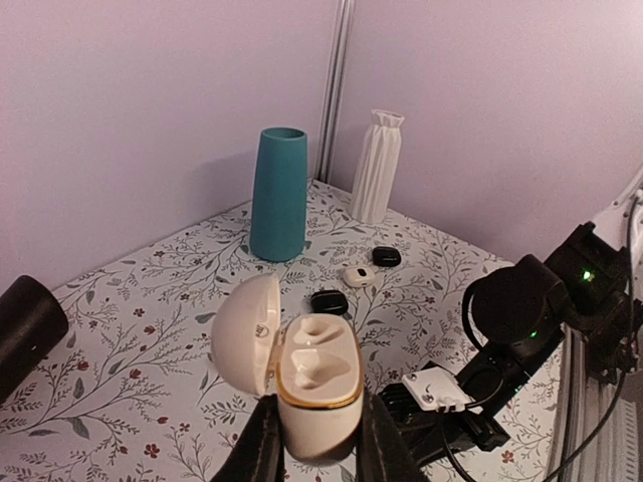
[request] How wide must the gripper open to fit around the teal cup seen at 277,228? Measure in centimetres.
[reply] about 8.5 cm
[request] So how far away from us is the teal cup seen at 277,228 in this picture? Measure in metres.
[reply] about 0.551 m
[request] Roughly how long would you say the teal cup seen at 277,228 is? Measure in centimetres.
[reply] about 22.2 cm
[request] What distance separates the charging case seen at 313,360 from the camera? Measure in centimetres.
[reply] about 8.1 cm
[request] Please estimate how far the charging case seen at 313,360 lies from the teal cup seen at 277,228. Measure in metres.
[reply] about 0.476 m
